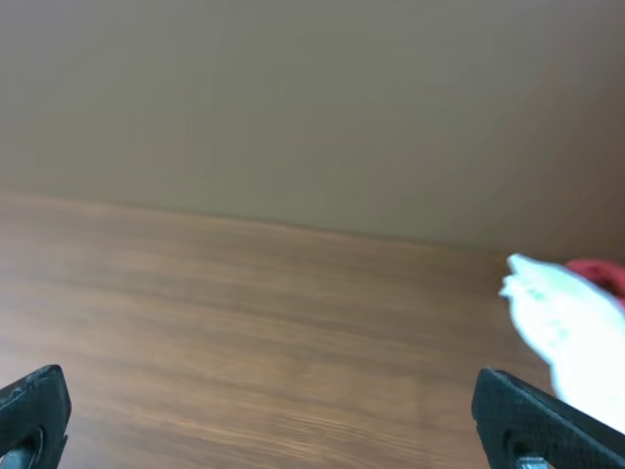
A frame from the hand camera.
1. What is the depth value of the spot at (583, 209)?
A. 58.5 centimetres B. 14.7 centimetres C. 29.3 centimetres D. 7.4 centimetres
A
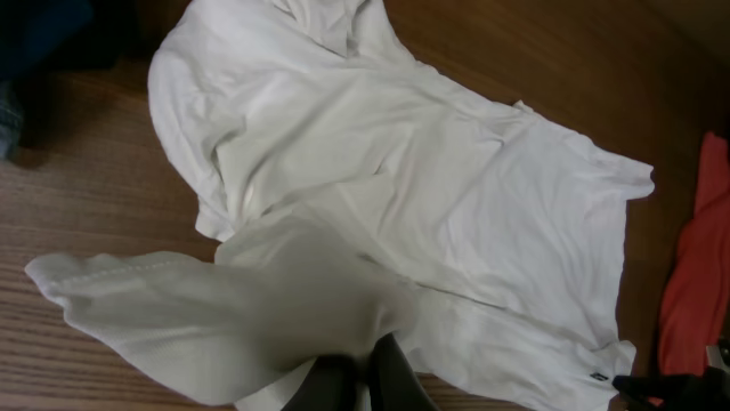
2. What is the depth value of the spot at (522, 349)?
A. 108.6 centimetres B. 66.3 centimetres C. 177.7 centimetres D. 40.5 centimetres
D
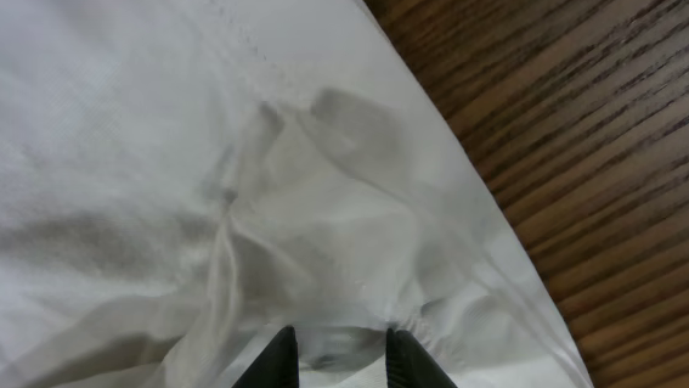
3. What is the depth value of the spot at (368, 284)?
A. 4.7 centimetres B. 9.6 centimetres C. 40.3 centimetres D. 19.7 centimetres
B
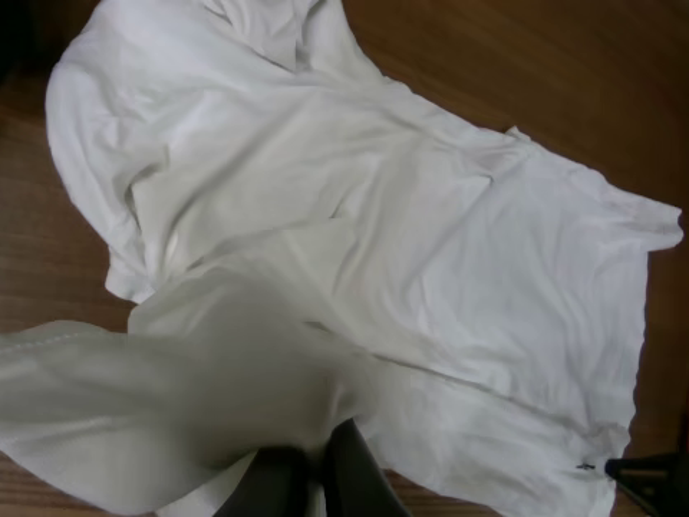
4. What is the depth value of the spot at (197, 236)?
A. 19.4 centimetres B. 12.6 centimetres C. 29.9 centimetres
C
